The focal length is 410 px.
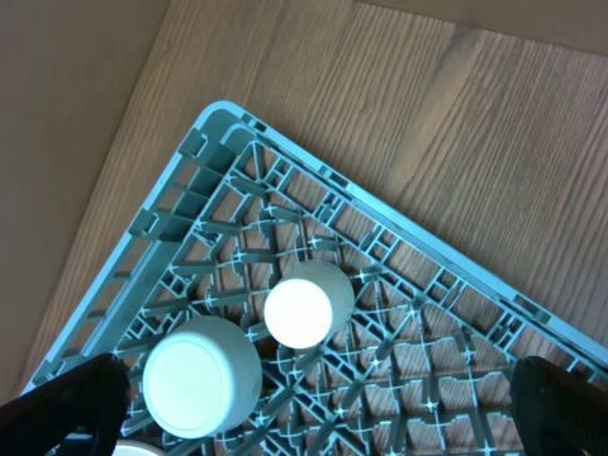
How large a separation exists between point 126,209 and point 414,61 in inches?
15.86

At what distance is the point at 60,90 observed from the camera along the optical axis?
472mm

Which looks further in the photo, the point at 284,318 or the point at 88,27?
the point at 88,27

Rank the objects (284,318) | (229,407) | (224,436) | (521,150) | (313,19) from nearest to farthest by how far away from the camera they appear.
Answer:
(284,318)
(229,407)
(521,150)
(224,436)
(313,19)

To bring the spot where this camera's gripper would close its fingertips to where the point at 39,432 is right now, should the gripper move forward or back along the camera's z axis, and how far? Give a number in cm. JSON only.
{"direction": "back", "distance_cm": 2.7}

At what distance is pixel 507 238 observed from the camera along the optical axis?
40.7 centimetres

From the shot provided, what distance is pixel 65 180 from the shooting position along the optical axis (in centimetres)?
52.0

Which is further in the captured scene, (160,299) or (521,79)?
(160,299)

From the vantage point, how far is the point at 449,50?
1.452ft

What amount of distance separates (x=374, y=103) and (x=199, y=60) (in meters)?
0.241

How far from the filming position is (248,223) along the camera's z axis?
484mm

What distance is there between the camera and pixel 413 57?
45.4 cm

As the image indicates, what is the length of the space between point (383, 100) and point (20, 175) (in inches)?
16.32

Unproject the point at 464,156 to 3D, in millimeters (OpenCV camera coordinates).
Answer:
(169, -76, 427)

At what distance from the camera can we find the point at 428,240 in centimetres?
32.0

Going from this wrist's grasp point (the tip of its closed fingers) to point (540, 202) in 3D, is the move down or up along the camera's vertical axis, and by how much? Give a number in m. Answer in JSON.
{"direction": "up", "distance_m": 0.060}

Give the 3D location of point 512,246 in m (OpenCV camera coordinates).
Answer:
(0.210, 0.018, 0.405)

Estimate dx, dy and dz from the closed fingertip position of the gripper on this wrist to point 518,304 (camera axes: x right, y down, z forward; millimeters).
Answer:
(155, 22, 202)

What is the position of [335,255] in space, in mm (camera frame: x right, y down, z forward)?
(34, 30, 449)

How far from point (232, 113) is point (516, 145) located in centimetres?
28.9

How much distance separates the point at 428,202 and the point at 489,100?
0.408 ft

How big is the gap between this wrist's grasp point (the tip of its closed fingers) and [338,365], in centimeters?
36.0

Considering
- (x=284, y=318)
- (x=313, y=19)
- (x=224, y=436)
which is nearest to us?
(x=284, y=318)

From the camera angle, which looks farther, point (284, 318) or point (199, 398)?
point (199, 398)

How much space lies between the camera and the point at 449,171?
431 mm

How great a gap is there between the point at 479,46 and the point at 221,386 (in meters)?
0.436

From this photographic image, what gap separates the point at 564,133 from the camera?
1.314ft
